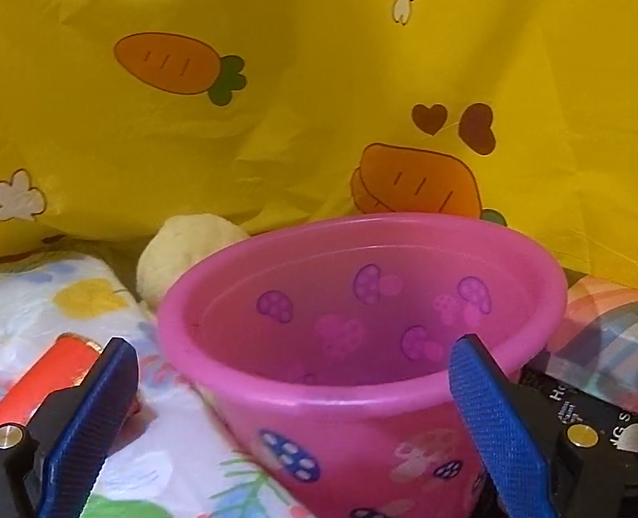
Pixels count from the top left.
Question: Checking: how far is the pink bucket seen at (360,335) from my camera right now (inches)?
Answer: 15.6 inches

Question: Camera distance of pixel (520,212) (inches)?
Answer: 15.9 inches

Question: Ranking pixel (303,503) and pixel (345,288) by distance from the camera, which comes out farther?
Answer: Pixel (345,288)

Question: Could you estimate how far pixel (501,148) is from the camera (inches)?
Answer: 15.7 inches

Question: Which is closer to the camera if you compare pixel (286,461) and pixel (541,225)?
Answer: Pixel (286,461)

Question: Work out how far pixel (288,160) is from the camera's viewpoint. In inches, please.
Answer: 23.5 inches

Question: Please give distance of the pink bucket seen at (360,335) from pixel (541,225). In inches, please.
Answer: 7.9 inches

